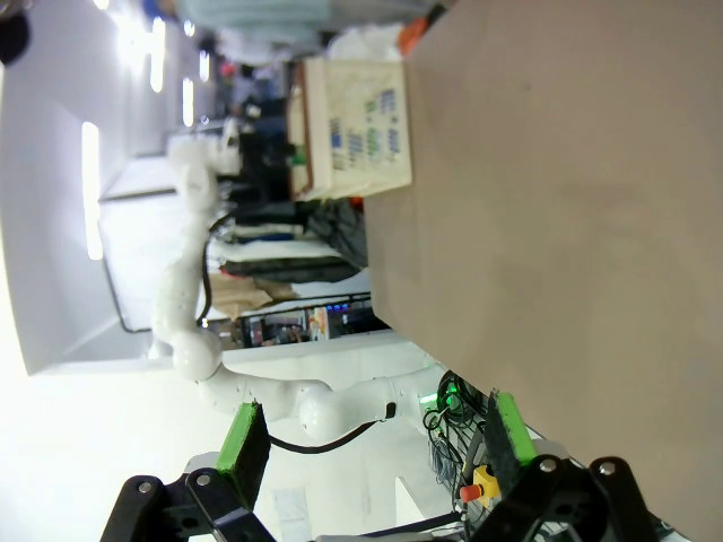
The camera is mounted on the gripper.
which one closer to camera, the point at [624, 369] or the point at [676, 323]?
The point at [676, 323].

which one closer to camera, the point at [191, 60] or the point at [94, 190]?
The point at [94, 190].

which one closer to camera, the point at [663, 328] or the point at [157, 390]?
The point at [663, 328].

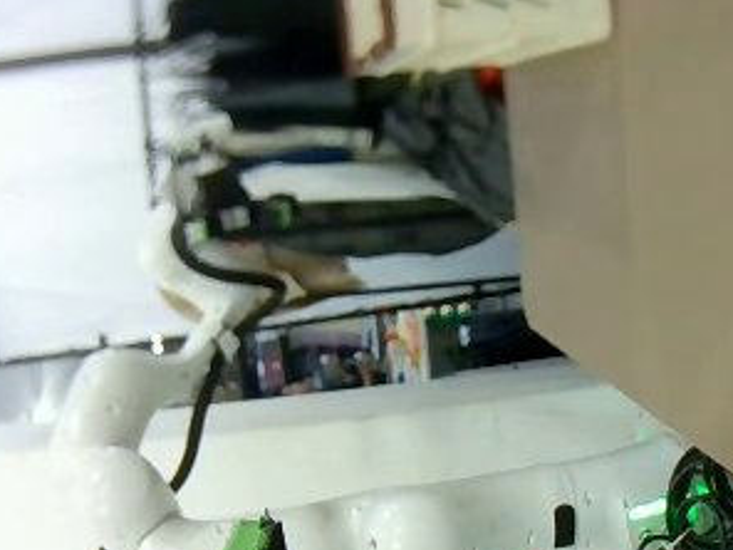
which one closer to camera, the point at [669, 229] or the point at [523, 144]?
The point at [669, 229].

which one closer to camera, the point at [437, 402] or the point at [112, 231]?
The point at [437, 402].

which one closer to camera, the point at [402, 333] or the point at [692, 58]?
The point at [692, 58].

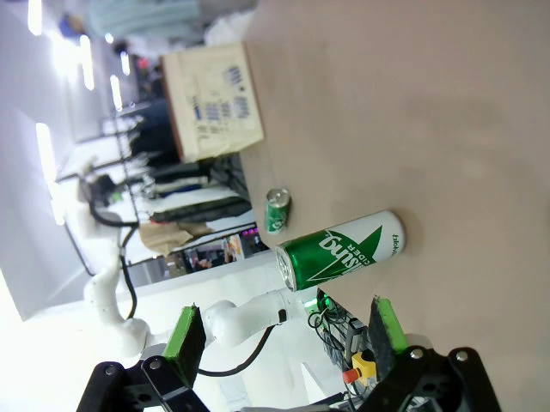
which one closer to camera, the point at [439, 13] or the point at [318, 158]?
The point at [439, 13].

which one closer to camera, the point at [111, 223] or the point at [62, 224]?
The point at [111, 223].

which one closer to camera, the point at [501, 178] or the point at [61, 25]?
The point at [501, 178].

